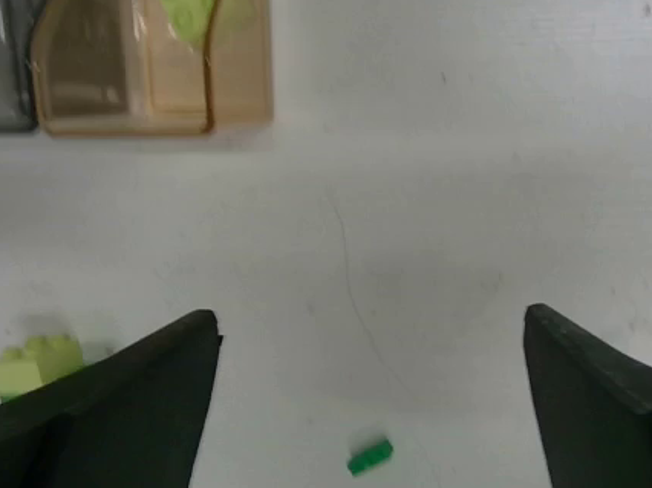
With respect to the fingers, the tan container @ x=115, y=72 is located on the left.
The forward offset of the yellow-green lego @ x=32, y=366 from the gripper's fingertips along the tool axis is 7.4 cm.
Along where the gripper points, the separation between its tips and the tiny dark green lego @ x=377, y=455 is 3.5 cm.
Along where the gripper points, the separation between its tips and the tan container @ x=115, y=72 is 17.0 cm.
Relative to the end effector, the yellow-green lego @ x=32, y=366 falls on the left.
